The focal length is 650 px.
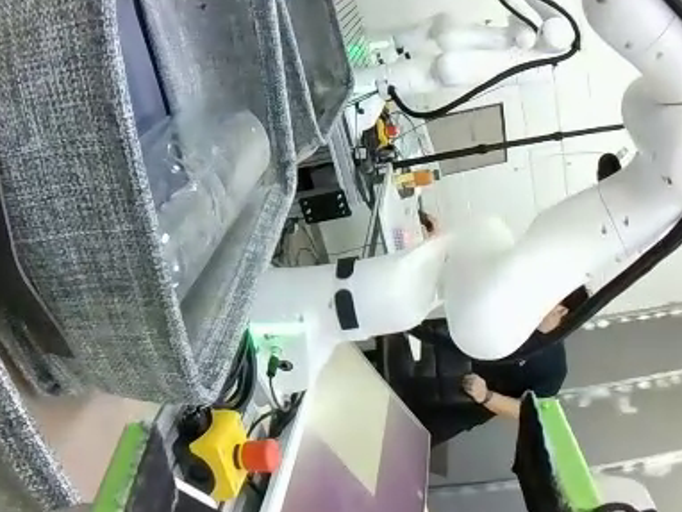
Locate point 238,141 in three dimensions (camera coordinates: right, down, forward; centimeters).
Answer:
(-7.0, -7.8, 43.5)

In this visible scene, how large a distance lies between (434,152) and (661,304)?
7.676 ft

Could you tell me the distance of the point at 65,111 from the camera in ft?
0.702

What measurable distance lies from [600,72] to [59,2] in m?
3.516

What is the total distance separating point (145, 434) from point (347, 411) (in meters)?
0.994

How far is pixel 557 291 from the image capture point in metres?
0.767

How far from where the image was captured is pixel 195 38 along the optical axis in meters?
0.472

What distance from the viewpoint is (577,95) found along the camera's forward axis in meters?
3.327

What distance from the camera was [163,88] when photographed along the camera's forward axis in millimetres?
468

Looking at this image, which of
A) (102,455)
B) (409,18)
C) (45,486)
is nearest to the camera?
(45,486)

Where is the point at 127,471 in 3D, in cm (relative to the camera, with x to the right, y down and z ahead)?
(-4.1, 4.2, 11.5)

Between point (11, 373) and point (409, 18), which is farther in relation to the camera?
point (409, 18)

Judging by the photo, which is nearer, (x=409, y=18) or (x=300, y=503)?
(x=300, y=503)

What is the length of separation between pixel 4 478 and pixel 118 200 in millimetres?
117

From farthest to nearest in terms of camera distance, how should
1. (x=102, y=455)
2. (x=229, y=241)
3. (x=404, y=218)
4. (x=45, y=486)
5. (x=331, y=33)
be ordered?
(x=404, y=218)
(x=331, y=33)
(x=229, y=241)
(x=102, y=455)
(x=45, y=486)

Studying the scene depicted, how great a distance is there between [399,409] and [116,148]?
112.3cm

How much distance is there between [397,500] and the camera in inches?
43.98

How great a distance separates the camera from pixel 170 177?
0.384 m

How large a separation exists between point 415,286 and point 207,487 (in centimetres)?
37.2

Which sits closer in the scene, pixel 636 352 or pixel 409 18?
pixel 409 18

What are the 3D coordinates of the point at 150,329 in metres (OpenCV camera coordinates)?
(-0.079, 0.031, 0.260)

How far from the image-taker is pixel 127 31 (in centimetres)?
42.5

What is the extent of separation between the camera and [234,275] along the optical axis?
39.9 cm
